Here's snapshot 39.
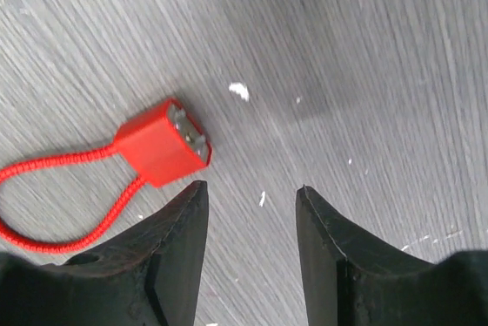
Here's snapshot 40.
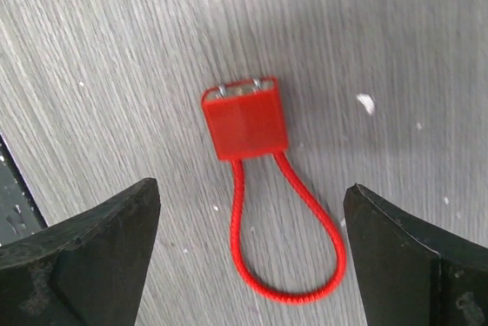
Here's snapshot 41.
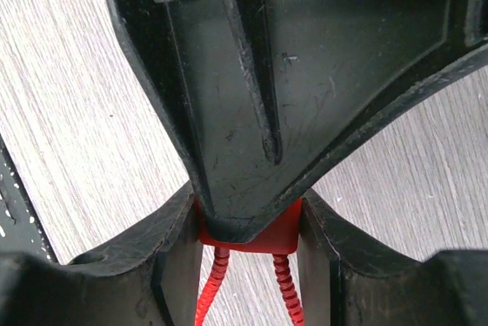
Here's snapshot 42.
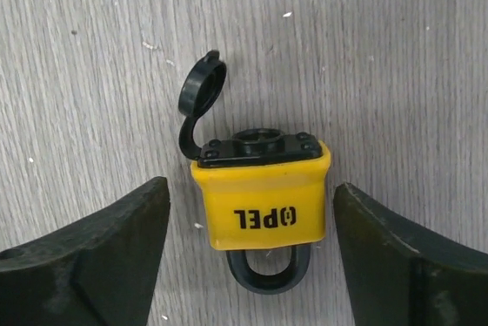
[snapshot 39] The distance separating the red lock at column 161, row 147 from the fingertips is forty-six millimetres.
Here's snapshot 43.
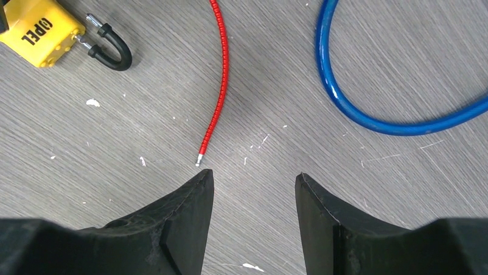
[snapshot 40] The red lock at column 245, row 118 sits thirty-two millimetres from the gripper's fingertips.
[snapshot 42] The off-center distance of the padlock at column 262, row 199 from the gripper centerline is four millimetres to the right.
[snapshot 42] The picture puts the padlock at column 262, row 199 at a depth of one hundred twenty-seven millimetres.
